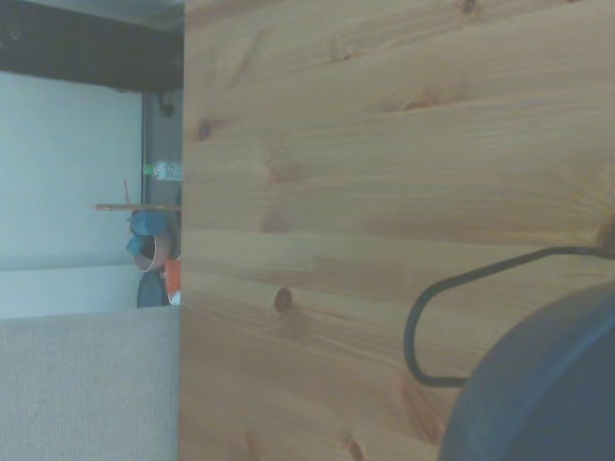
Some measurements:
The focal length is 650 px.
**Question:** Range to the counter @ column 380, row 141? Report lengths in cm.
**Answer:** 47.5 cm

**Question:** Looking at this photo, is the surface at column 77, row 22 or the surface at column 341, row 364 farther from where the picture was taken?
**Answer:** The surface at column 77, row 22

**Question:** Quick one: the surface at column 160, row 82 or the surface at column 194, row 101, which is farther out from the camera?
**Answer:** The surface at column 160, row 82

